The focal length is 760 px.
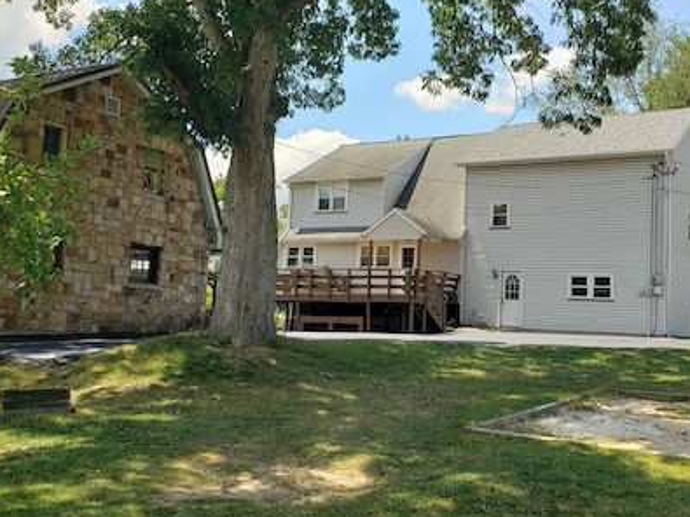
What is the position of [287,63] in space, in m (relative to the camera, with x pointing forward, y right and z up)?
(15.09, -1.15, 3.92)

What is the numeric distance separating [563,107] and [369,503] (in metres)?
14.3

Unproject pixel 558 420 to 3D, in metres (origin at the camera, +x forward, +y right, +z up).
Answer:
(8.99, 2.54, -1.92)

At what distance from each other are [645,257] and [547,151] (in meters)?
5.31

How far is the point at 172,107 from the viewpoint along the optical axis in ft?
43.0

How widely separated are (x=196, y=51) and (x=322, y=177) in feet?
64.5

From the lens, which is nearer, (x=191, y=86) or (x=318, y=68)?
(x=191, y=86)

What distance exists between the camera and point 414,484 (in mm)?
5920

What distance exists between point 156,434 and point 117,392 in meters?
2.73

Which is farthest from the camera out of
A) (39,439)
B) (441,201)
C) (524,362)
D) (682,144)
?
(441,201)

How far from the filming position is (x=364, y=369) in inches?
544

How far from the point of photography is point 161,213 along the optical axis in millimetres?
19832

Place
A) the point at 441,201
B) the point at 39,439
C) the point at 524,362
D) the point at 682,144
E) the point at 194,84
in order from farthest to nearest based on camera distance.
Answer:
1. the point at 441,201
2. the point at 682,144
3. the point at 524,362
4. the point at 194,84
5. the point at 39,439

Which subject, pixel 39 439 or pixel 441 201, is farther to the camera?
pixel 441 201

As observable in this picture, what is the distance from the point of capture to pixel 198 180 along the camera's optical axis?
20996 millimetres

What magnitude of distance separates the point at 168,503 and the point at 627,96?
41.7 metres

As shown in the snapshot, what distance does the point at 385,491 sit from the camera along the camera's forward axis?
19.0ft

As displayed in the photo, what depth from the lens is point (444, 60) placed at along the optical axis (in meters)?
17.8

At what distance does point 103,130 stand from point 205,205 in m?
3.85

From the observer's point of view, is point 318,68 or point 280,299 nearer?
point 318,68

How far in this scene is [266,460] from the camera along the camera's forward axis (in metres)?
6.98

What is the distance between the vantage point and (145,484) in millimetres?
6072

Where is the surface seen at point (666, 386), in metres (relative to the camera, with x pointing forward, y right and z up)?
(11.92, 5.14, -2.05)
